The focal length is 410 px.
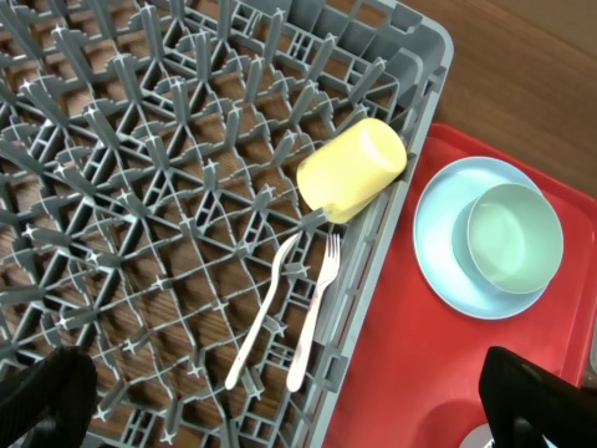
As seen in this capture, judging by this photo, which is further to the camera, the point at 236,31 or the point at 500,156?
the point at 500,156

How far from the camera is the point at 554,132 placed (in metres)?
0.526

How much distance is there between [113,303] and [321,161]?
0.776 feet

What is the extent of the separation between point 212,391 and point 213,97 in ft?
0.961

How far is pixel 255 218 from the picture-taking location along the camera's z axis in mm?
415

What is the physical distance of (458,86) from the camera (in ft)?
1.657

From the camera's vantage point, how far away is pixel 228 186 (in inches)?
16.34

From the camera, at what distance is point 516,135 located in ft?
1.682

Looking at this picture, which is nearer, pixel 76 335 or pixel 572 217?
pixel 76 335

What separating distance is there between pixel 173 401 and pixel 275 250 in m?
0.171

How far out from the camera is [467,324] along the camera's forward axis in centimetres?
46.0

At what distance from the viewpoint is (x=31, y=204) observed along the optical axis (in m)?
0.379

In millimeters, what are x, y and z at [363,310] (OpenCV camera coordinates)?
(54, 72, 336)

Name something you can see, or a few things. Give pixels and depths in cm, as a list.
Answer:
- white fork [315,312]: 39.8 cm
- yellow cup [353,168]: 35.3 cm
- grey rack [76,187]: 35.9 cm

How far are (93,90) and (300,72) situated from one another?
8.68 inches

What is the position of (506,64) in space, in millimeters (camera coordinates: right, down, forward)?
(270, -207, 526)

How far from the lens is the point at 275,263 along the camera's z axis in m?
0.403

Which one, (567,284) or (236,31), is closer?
(236,31)
